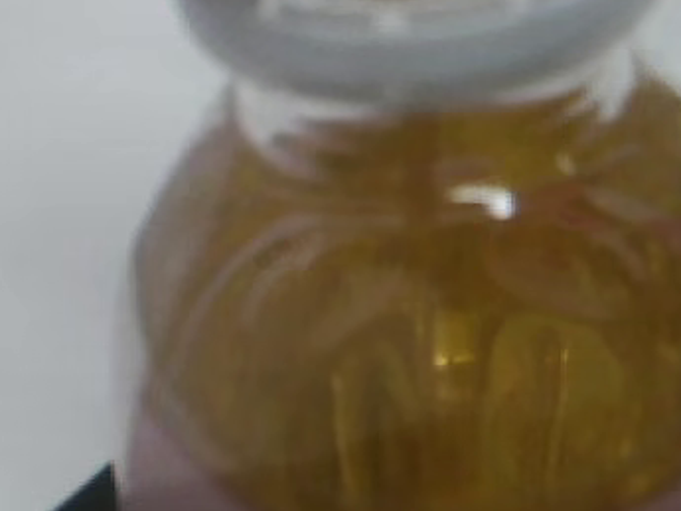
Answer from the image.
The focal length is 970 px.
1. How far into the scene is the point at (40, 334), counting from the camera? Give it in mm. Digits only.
330
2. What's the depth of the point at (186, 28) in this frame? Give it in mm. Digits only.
406
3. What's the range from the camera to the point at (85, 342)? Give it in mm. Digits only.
320
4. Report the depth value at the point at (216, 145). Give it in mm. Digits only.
358
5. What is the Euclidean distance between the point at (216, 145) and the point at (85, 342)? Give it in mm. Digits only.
84
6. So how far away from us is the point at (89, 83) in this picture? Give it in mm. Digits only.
405
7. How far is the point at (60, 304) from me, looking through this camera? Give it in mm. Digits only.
335
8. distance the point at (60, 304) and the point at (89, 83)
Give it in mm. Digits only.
112
